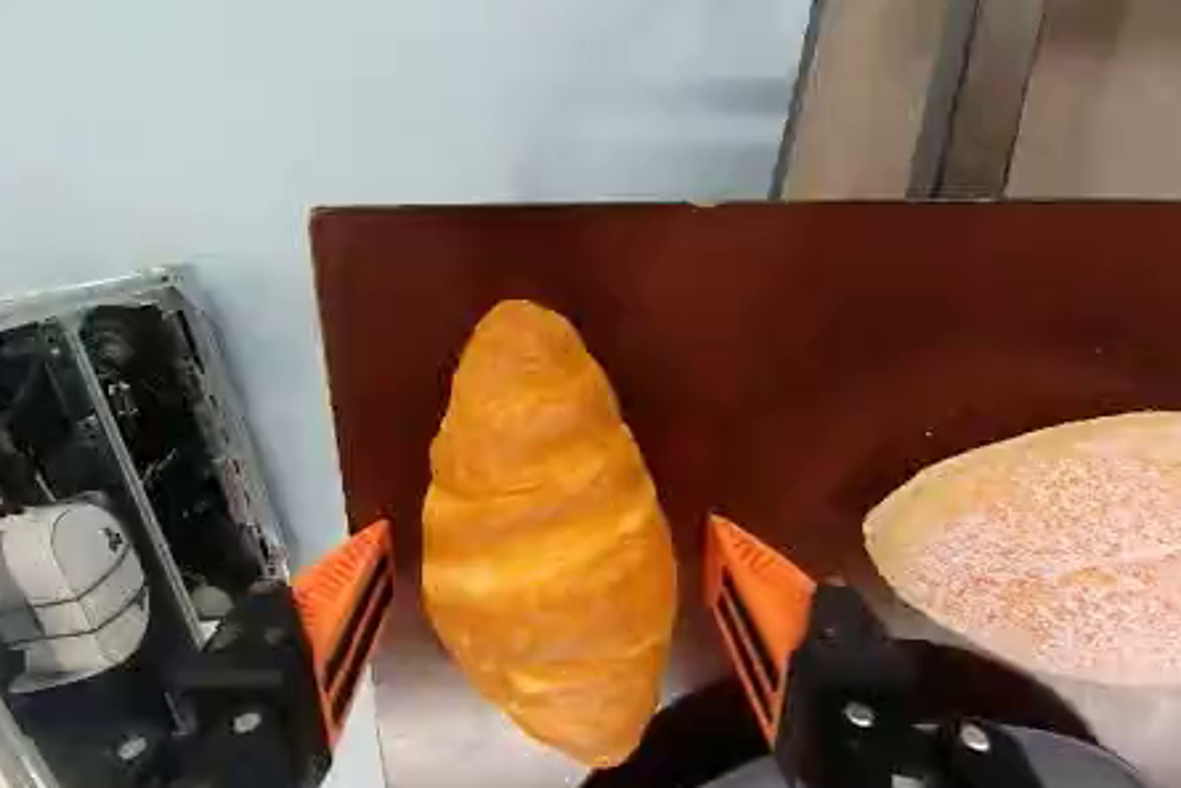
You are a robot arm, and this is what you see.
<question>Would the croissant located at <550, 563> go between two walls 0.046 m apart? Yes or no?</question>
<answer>No</answer>
